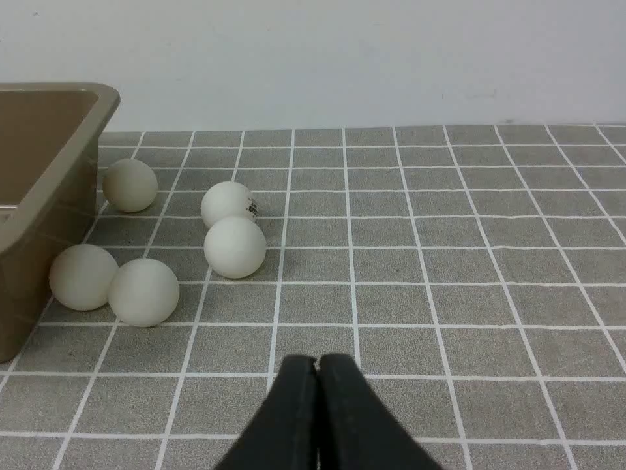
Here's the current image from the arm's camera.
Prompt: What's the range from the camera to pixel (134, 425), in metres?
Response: About 0.29 metres.

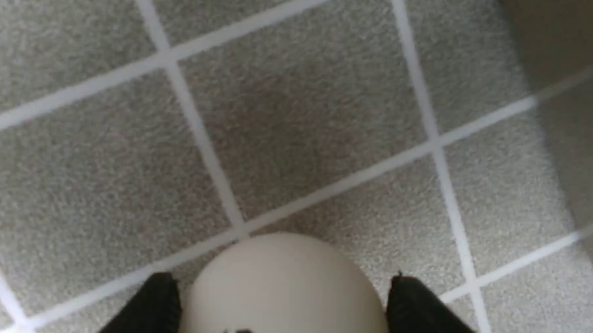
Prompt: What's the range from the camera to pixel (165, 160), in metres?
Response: About 0.12 metres.

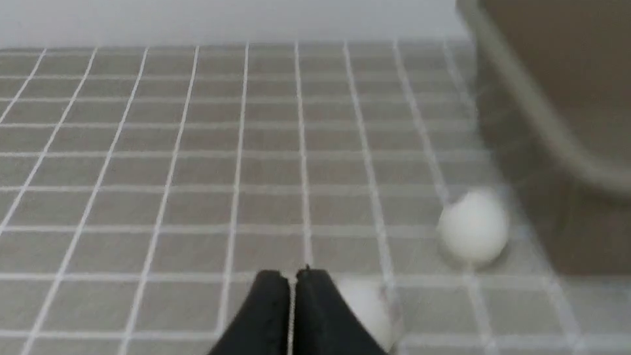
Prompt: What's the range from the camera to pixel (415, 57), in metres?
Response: About 0.58 metres.

